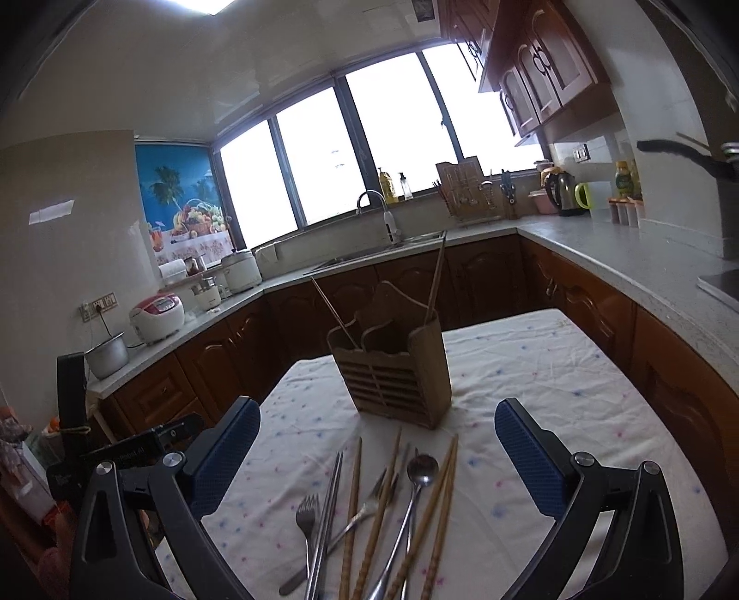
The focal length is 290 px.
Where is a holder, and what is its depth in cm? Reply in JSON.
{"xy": [393, 374], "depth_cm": 35.1}
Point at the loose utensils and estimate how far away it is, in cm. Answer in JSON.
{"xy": [384, 508], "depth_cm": 24.7}
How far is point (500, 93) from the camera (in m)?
1.256
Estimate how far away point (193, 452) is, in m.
0.069
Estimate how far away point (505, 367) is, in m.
0.418
